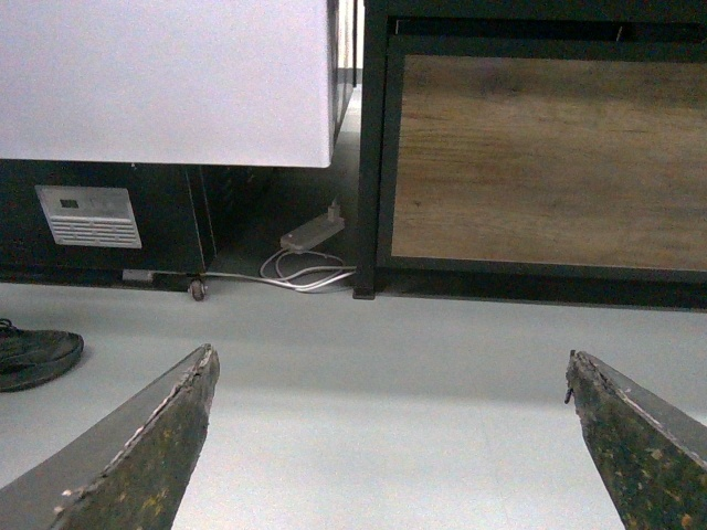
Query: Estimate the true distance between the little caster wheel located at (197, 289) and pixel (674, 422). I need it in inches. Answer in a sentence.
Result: The Euclidean distance from the little caster wheel located at (197, 289) to pixel (674, 422) measures 39.5 in.
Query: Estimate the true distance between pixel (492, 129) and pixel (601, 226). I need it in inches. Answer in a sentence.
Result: The Euclidean distance from pixel (492, 129) to pixel (601, 226) measures 12.7 in.
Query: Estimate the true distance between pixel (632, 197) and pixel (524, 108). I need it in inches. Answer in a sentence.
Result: The Euclidean distance from pixel (632, 197) to pixel (524, 108) measures 11.8 in.
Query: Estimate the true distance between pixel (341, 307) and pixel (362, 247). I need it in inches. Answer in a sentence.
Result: The Euclidean distance from pixel (341, 307) to pixel (362, 247) measures 6.0 in.
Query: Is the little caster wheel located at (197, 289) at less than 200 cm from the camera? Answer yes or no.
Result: yes
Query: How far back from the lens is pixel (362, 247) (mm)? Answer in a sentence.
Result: Looking through the camera, pixel (362, 247) is about 947 mm away.
